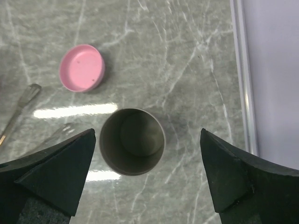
i need the depth for the grey container seen at column 132, row 140
Report lengths in centimetres. A rough figure will do.

43

Is the grey container seen at column 132, row 140 further left than the gripper is?

Yes.

